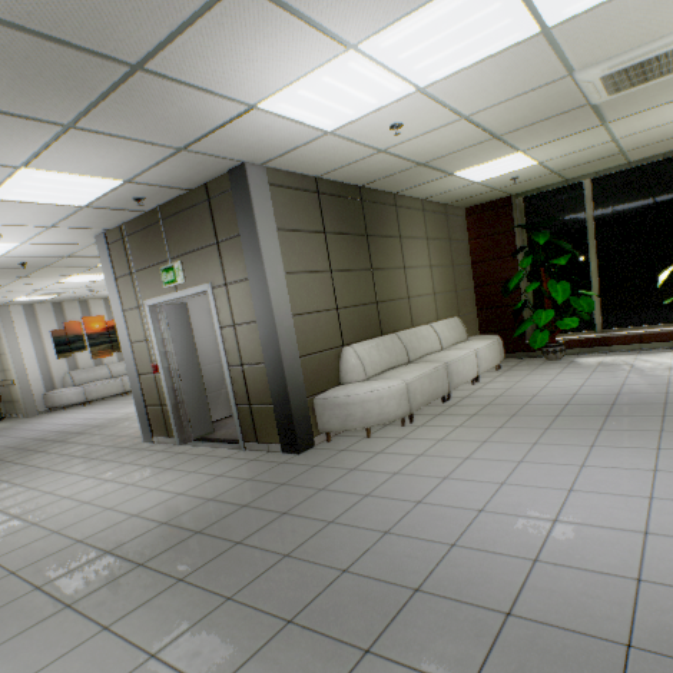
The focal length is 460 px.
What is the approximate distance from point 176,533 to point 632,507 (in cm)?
340

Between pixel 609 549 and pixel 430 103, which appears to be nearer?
pixel 609 549

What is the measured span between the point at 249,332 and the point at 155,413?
105 inches

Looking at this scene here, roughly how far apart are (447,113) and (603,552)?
13.5ft

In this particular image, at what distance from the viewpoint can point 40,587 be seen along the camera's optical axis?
10.2ft

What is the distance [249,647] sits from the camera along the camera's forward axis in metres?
2.15

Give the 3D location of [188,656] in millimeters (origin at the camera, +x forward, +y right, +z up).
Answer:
(2158, -744, -1610)

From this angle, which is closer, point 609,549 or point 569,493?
point 609,549

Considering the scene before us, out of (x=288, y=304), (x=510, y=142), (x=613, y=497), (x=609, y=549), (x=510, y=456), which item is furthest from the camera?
(x=510, y=142)

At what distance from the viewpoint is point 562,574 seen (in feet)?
7.56

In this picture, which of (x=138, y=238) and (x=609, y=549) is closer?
(x=609, y=549)

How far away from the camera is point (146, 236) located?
6.50 metres

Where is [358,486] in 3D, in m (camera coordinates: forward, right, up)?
(4.02, 0.20, -1.37)

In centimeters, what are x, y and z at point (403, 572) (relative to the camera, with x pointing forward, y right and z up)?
(257, 40, -140)

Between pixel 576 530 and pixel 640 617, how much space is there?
0.81m

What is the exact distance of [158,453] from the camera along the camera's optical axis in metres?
6.53

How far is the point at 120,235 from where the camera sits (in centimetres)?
688

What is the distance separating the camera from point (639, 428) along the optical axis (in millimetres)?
4284

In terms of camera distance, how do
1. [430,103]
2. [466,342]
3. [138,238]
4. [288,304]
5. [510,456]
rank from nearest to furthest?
[510,456] → [430,103] → [288,304] → [138,238] → [466,342]

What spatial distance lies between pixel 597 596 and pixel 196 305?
24.4 ft

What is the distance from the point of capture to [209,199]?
5.62 meters

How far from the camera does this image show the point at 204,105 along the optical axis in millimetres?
3776

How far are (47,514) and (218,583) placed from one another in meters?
2.93
